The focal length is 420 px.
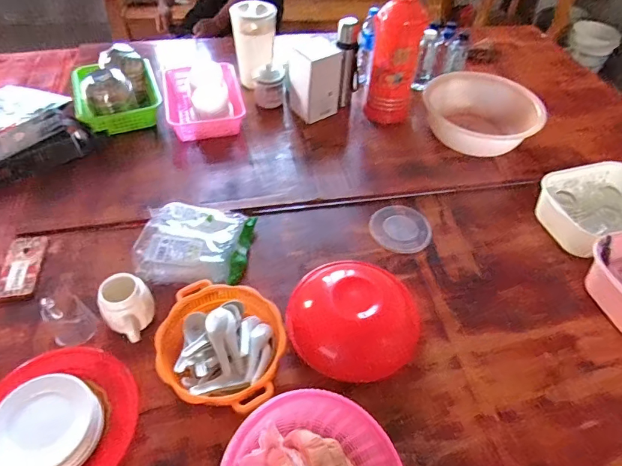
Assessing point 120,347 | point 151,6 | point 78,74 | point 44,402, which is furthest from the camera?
point 151,6

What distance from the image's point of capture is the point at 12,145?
3.480 ft

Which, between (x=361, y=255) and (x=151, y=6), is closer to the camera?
(x=361, y=255)

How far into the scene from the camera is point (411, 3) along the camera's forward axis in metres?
1.03

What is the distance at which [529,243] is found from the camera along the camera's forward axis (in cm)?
101.8

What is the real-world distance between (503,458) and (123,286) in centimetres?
71.7

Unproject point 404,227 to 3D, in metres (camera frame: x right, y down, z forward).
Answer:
(0.217, -0.013, 0.986)

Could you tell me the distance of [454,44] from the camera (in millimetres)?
1318

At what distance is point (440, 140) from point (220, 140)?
0.62 meters

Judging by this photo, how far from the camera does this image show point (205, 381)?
709 mm

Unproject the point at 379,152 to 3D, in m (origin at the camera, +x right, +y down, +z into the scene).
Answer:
(0.192, -0.224, 1.186)

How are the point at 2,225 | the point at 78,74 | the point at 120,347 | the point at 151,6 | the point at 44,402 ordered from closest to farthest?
the point at 44,402, the point at 120,347, the point at 2,225, the point at 78,74, the point at 151,6

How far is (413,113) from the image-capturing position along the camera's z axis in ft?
4.59

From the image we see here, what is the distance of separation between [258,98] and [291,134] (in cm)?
18.5

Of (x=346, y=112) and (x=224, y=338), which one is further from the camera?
(x=346, y=112)

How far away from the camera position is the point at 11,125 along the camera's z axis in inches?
42.97

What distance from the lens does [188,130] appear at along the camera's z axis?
1175mm

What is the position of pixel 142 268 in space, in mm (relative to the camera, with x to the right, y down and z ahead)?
(-343, 73, 866)

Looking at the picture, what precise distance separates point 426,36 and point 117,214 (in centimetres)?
100.9

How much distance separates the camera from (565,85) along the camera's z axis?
1.38 meters

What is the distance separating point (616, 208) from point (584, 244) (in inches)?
4.76

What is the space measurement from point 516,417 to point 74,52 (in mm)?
1706

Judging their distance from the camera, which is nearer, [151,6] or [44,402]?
[44,402]
